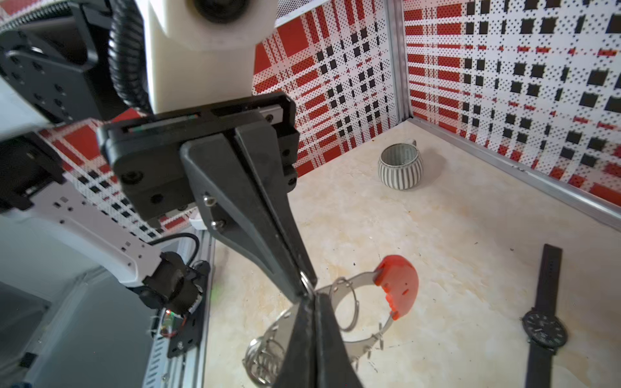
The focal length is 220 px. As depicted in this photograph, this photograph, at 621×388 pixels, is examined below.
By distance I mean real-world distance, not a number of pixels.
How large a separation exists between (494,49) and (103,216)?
30.89 inches

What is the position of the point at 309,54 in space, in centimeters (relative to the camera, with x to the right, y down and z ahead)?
(-1.0, -35.8, 61.1)

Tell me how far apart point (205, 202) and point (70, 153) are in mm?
742

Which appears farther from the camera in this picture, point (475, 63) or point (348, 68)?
point (348, 68)

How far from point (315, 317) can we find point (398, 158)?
52.7 cm

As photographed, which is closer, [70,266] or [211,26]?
[211,26]

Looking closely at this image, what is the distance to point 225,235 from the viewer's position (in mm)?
133

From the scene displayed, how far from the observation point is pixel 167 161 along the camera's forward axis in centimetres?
10.2

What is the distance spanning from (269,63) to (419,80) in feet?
1.479

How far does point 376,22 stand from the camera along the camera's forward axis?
0.619m

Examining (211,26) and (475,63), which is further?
(475,63)

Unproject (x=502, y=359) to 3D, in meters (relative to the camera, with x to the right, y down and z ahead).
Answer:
(0.246, 0.204, 0.281)

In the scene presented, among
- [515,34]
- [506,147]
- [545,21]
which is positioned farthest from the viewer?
[506,147]

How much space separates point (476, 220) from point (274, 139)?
459 millimetres

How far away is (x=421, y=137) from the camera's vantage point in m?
0.650

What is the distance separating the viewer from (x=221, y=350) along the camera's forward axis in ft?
1.372

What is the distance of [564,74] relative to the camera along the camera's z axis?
0.358m

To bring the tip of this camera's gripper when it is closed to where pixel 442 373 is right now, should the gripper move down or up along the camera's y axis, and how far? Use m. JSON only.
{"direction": "down", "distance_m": 0.178}

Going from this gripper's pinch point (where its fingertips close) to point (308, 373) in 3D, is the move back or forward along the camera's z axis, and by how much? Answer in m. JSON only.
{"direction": "back", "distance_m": 0.037}

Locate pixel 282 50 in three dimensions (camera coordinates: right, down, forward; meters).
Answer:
(-0.080, -0.353, 0.587)

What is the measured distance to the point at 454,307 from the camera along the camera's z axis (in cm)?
33.7

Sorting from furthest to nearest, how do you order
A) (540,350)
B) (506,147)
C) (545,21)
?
(506,147)
(545,21)
(540,350)

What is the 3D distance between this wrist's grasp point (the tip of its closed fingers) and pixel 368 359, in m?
0.312

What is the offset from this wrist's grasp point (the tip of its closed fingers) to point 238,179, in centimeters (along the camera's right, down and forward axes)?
(-3.5, -5.5, 0.6)

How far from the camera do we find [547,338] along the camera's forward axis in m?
0.274

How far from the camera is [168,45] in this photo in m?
0.088

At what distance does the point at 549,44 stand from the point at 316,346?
1.830 ft
